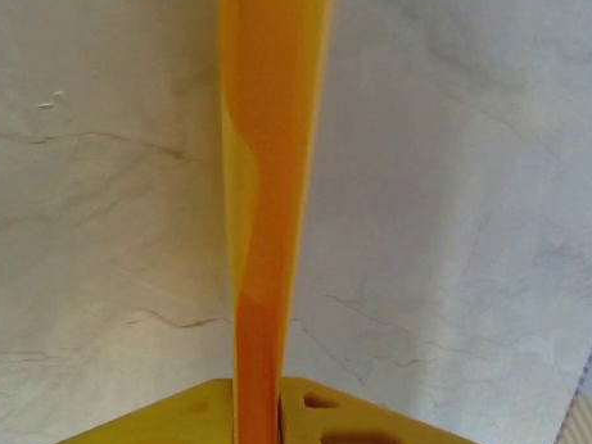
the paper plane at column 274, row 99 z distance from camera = 15.4 cm
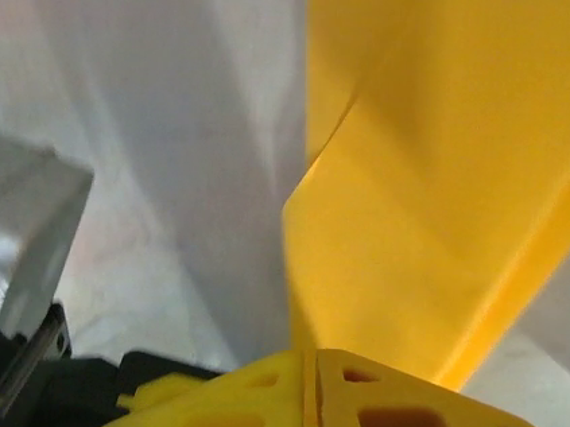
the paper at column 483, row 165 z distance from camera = 8.8 cm
